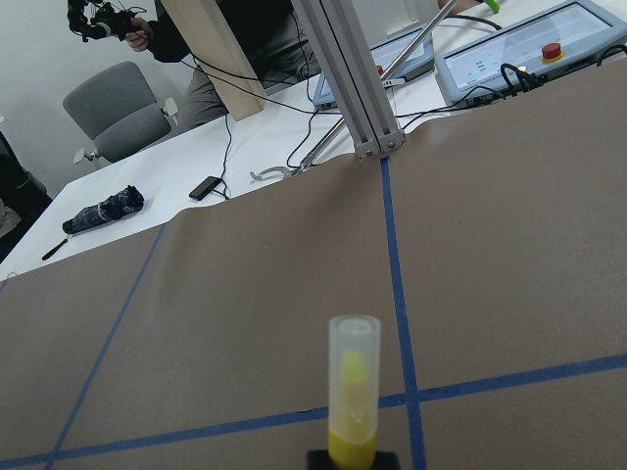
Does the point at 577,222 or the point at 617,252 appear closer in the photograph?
the point at 617,252

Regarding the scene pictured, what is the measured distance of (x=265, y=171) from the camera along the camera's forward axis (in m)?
0.987

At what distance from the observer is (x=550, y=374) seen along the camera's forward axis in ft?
1.088

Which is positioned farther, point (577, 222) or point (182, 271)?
point (182, 271)

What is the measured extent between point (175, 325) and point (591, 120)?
547 millimetres

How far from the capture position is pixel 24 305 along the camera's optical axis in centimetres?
80.8

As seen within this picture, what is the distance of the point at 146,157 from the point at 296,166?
0.701m

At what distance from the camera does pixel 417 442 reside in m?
0.339

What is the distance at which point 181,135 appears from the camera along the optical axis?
143.9 centimetres

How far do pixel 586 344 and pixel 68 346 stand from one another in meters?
0.643

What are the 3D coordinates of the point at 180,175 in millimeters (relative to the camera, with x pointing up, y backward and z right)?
(154, -1204, -354)

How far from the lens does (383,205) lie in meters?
0.561

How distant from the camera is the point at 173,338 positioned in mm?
555

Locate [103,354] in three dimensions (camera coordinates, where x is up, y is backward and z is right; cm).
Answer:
(-16.1, -59.6, -27.8)

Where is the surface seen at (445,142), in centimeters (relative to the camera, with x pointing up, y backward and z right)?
(12.1, -59.8, 17.4)

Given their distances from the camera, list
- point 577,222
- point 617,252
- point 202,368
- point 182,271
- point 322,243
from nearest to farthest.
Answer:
point 617,252 → point 577,222 → point 202,368 → point 322,243 → point 182,271

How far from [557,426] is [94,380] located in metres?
0.513

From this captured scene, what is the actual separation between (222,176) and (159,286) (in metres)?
0.476

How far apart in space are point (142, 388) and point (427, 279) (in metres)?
0.341

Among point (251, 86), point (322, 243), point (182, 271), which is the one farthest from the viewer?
point (251, 86)

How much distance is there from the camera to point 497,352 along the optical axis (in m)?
0.362

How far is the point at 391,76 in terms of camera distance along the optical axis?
1014 millimetres

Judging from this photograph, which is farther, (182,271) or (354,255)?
(182,271)
